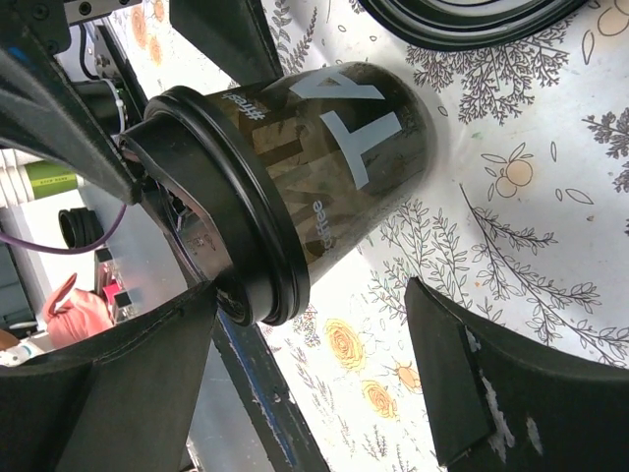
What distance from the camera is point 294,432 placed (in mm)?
369

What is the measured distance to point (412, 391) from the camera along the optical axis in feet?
0.743

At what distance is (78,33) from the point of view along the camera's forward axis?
1.647 feet

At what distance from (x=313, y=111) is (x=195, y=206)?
0.053 meters

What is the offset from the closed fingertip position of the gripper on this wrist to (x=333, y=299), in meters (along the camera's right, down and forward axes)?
(0.014, 0.020, 0.110)

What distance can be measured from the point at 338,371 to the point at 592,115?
0.219 m

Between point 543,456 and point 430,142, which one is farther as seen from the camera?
point 430,142

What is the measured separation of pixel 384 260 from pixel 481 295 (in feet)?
0.183

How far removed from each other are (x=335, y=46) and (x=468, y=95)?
0.259 feet

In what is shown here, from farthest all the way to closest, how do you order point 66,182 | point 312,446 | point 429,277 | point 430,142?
1. point 66,182
2. point 312,446
3. point 429,277
4. point 430,142

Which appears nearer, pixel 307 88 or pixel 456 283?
pixel 307 88

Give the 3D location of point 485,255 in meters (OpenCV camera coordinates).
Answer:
(0.074, 0.006, 0.168)

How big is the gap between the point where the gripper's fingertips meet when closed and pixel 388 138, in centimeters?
6.6

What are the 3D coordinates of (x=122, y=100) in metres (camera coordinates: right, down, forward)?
(-0.220, -0.159, 0.437)

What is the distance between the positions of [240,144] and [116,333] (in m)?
0.061

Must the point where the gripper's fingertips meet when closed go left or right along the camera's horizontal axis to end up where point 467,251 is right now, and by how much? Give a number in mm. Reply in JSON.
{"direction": "right", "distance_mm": 70}

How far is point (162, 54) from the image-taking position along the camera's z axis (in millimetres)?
354

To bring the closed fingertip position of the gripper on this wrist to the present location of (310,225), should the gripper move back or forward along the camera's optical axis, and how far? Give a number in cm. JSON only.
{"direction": "back", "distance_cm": 2.3}

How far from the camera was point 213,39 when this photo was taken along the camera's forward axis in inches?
7.04

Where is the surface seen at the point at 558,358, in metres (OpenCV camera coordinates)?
(0.049, 0.024, 0.077)

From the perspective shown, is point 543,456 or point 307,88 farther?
point 307,88

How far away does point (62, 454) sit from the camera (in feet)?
0.207

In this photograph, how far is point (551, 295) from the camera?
0.151 metres

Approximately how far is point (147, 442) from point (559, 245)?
0.488 feet

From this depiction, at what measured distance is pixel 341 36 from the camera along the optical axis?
193 mm

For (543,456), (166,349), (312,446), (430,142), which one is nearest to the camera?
(543,456)

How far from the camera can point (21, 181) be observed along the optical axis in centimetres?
74.3
